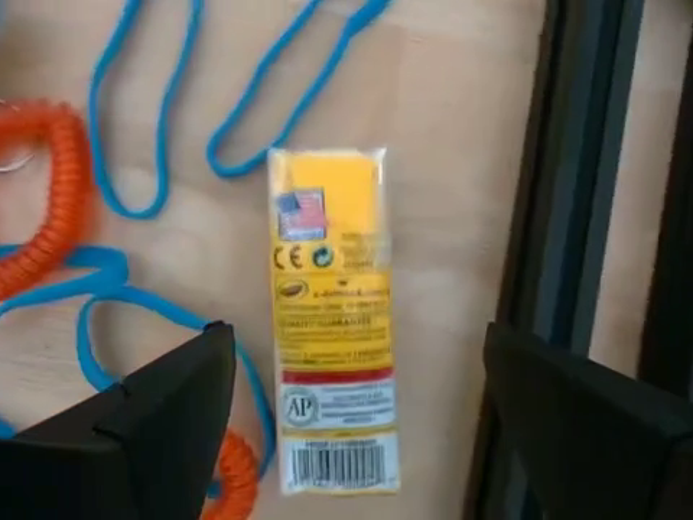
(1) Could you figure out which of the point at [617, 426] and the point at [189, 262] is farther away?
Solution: The point at [189, 262]
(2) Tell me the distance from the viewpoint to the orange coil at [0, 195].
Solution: ~12.5 cm
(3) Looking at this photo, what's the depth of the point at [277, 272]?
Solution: ~12.3 cm
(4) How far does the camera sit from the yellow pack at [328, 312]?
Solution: ~12.3 cm
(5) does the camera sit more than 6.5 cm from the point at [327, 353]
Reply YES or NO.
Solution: YES
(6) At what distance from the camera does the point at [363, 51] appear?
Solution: ~14.3 cm
